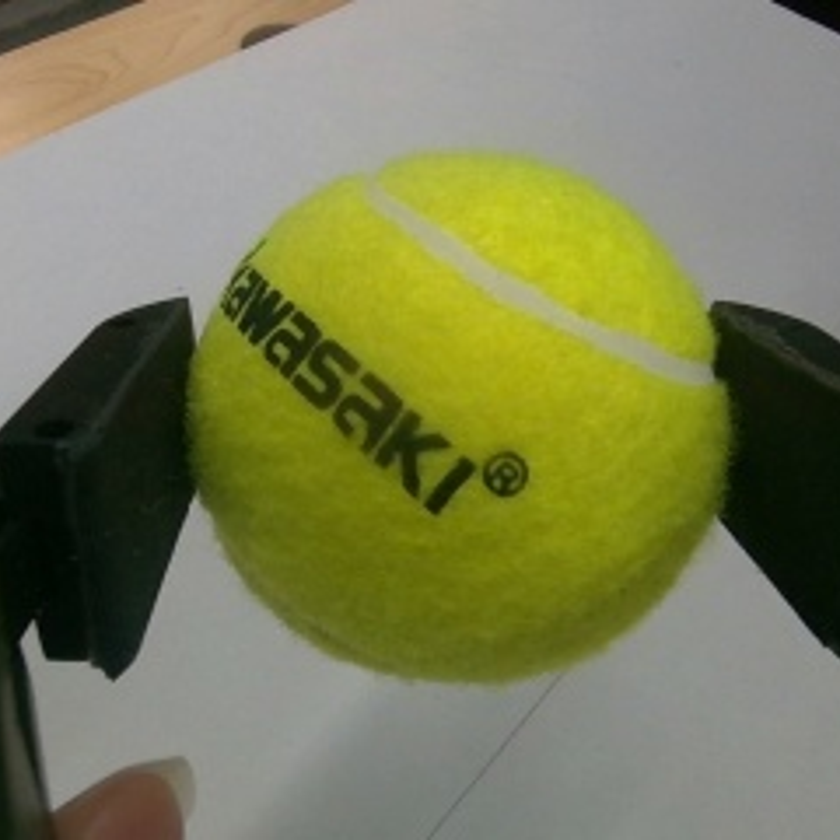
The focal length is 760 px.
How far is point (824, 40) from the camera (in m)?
0.45
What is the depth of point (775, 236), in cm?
34.2
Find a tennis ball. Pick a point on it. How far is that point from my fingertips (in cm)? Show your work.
Where the fingertips would meet: pixel (432, 387), depth: about 10.8 cm
Tennis ball: pixel (456, 404), depth: about 8.2 cm
Ahead = object depth - fingertip depth = 8.2 - 10.8 = -2.6 cm
Right of the fingertips: about 0.2 cm
Down from the fingertips: about 0.3 cm
Total distance = sqrt(ahead^2 + right^2 + down^2) = sqrt((-2.6)^2 + 0.2^2 + 0.3^2) = 2.6 cm
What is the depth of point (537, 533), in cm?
8.2
